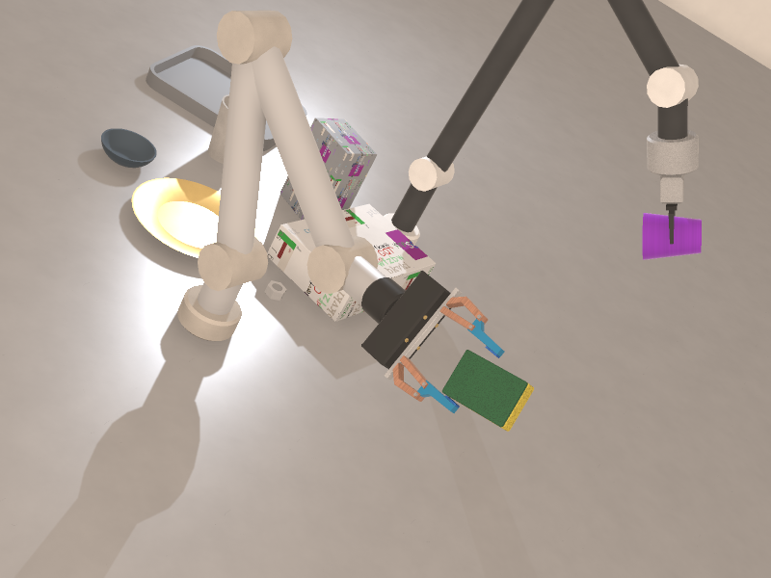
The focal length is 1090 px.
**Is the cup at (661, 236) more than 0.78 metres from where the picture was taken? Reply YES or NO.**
YES.

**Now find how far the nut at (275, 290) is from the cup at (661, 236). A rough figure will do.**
~0.6 metres.

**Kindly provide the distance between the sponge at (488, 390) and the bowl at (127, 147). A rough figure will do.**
~0.8 metres.

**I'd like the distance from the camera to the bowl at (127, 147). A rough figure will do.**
~1.7 metres.

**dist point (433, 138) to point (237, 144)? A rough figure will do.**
~1.0 metres.

